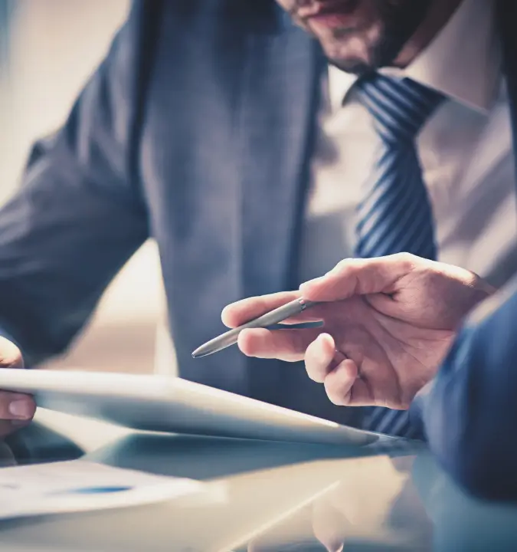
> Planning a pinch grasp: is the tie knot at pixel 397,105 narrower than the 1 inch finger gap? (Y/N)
N.
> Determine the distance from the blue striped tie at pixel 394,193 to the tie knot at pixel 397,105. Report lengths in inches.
3 inches.
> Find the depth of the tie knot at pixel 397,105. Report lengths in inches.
27 inches.
